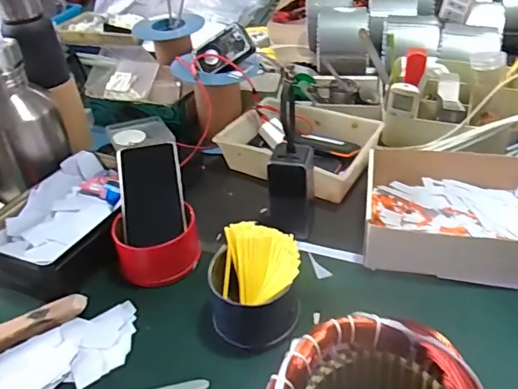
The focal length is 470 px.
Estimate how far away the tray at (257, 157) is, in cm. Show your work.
Opposite edges: (225, 127), (363, 173)
Actual size ~ 24.6 cm
Size in pixels = sqrt((363 - 225)**2 + (173 - 127)**2) = 145 px
Depth = focal length * actual size / size in pixels = 470 * 24.6 / 145 = 79.7 cm
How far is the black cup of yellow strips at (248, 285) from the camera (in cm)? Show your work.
Opposite edges: (253, 221), (253, 350)
Actual size ~ 14.7 cm
Size in pixels = 350 - 221 = 129 px
Depth = focal length * actual size / size in pixels = 470 * 14.7 / 129 = 53.6 cm
